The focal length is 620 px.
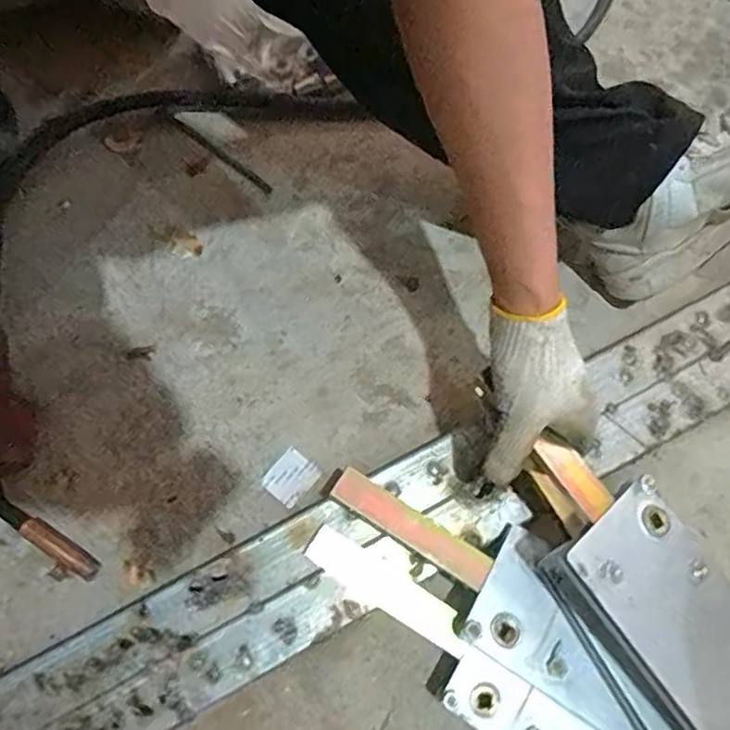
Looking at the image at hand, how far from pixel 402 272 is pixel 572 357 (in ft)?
0.794

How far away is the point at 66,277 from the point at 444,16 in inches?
18.13

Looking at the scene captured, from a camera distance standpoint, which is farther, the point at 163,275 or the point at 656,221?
the point at 163,275

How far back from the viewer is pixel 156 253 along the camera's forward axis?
0.641 m

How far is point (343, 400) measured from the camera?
60.1 cm

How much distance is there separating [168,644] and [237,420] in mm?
200

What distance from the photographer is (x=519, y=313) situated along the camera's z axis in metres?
0.428

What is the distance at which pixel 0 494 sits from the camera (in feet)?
1.832

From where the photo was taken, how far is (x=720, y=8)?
745 mm

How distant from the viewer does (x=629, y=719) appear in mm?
467

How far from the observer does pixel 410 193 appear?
2.182ft

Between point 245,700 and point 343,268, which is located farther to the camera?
point 343,268

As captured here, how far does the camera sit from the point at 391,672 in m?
0.530

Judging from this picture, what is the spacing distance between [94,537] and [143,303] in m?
0.229

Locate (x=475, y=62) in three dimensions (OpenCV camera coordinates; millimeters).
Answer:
(63, -172, 352)

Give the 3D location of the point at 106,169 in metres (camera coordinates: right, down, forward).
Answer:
(-0.274, -0.207, 0.656)

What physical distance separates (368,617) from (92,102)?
0.598 m

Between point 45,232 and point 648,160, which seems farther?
point 45,232

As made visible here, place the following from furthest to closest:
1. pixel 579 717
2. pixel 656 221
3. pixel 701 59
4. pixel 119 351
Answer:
pixel 701 59, pixel 119 351, pixel 656 221, pixel 579 717

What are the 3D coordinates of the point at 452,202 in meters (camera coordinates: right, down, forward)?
(0.093, -0.173, 0.658)

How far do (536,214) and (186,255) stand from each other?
38.2 centimetres

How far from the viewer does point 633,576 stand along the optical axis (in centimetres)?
44.0

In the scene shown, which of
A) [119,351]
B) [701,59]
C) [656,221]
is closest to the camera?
[656,221]
